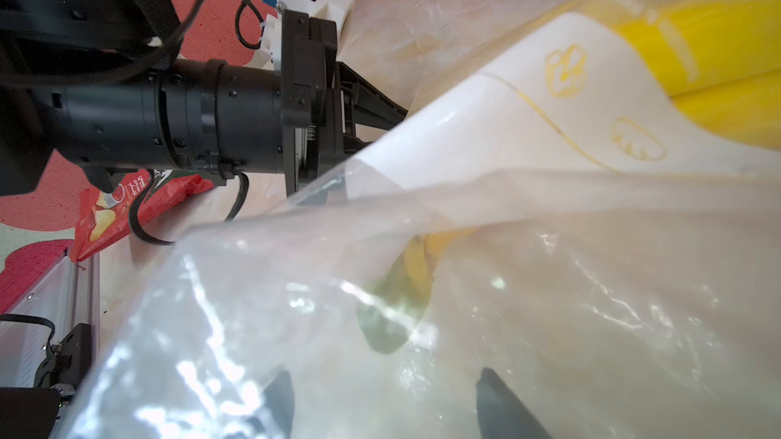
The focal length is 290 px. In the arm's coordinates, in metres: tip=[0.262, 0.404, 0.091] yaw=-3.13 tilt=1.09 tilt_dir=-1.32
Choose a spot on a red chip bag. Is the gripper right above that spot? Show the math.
Red chip bag: at (103, 208)
Where the gripper would land: (443, 402)
Offset right in the image: about -0.397 m
Offset up in the image: about 0.199 m
Image right, in the arm's axes = (cos(yaw), sin(yaw)) = (cos(-3.13), sin(-3.13)) = (-1.000, -0.012)
Image up, in the arm's axes = (-sin(yaw), cos(yaw)) = (0.012, -1.000)
Move = offset right * image right + offset up * image up = -0.397 * (-1.000, -0.012) + 0.199 * (0.012, -1.000) = (0.399, -0.194) m
Target = tip + move = (0.262, 0.404) + (0.399, -0.194) = (0.661, 0.210) m
Length of the move = sqrt(0.399^2 + (-0.194)^2) = 0.444 m
Lined up (within 0.02 m)? 0.444 >= 0.02, so no
